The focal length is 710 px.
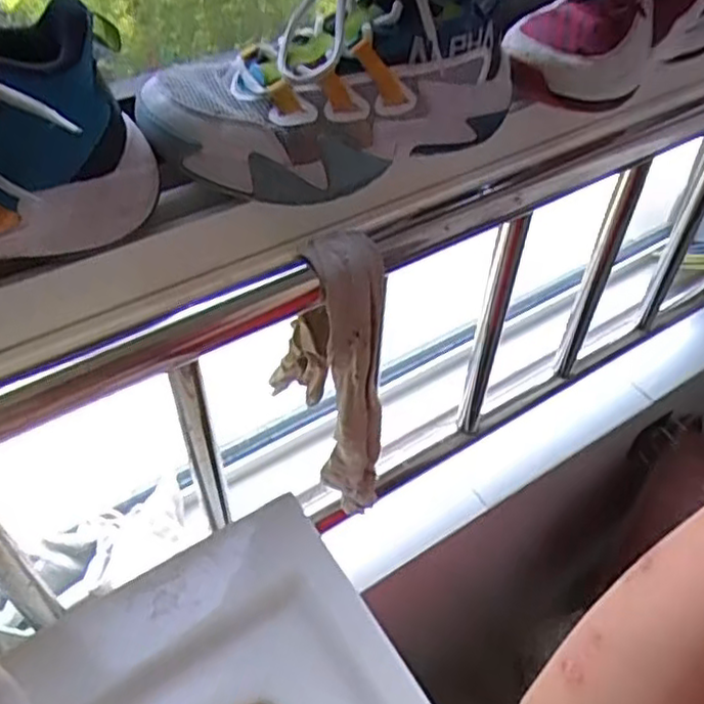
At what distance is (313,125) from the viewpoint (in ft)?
1.34

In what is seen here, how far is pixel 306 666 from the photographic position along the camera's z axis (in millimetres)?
390

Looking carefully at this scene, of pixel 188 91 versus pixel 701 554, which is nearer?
pixel 701 554

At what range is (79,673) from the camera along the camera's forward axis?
14.97 inches

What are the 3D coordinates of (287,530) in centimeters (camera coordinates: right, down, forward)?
(-3.8, 10.5, 43.2)

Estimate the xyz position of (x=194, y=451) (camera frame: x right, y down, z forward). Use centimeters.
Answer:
(-10.3, 6.5, 48.0)

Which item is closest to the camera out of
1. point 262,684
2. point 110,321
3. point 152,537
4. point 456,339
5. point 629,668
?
point 629,668

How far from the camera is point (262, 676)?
1.279 ft

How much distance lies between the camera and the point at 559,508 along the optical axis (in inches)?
47.53

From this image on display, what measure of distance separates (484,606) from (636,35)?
102.4 cm

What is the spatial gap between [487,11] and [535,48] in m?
0.07

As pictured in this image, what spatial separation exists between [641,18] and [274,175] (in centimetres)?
29.4

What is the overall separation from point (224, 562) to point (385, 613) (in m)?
0.91

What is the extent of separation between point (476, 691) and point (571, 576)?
26.0 centimetres

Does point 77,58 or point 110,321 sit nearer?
point 77,58

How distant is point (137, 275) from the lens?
42.8 cm

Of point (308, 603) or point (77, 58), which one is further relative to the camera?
point (308, 603)

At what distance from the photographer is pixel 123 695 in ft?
1.25

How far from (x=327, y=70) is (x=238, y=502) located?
0.47 meters

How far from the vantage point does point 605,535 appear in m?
1.23

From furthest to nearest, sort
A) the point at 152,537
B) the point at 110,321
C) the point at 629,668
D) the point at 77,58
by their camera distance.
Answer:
the point at 152,537 > the point at 110,321 > the point at 77,58 > the point at 629,668

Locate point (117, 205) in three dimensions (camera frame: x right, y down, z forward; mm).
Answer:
(-126, -79, 383)

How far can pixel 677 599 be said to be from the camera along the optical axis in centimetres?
25.3
